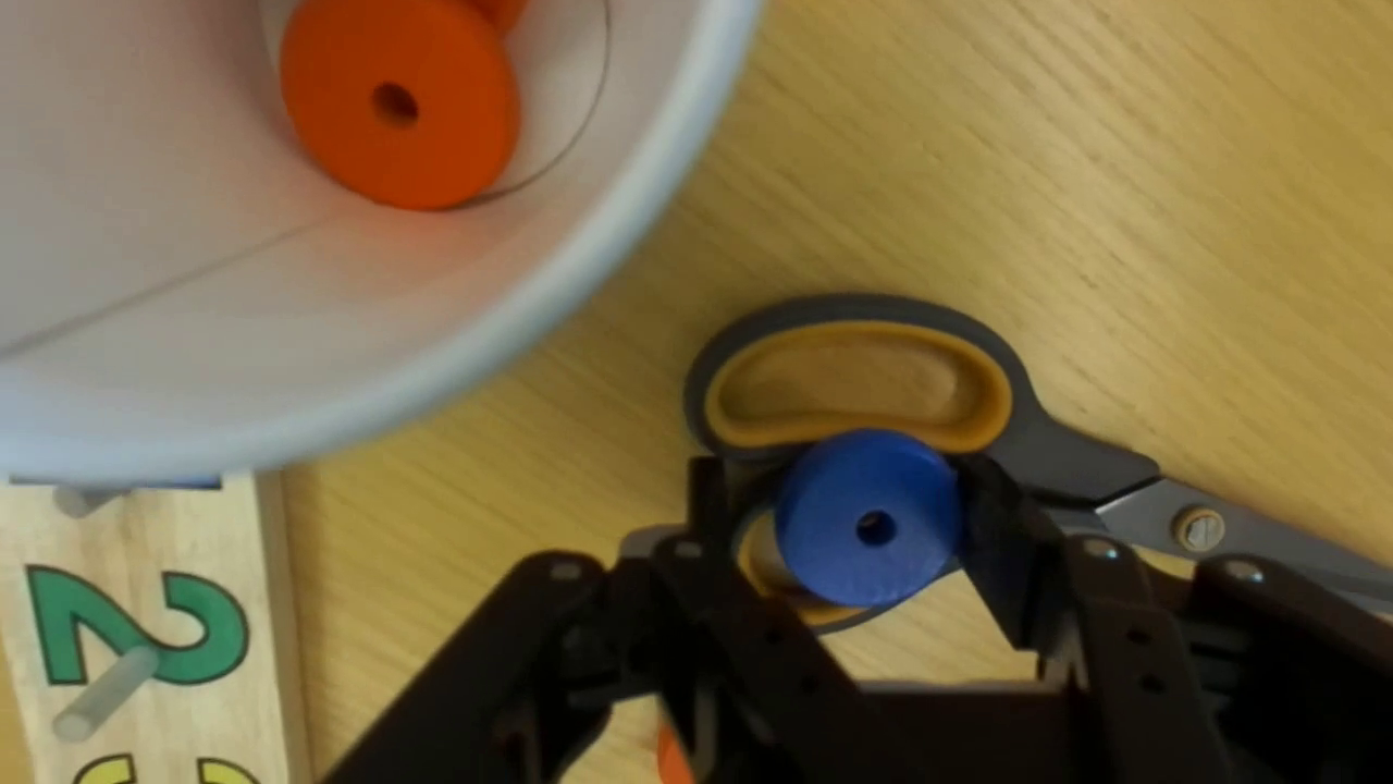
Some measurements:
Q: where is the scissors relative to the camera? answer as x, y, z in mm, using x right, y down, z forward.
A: (88, 19, 175)
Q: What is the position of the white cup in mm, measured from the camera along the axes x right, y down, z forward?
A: (-47, -9, 83)
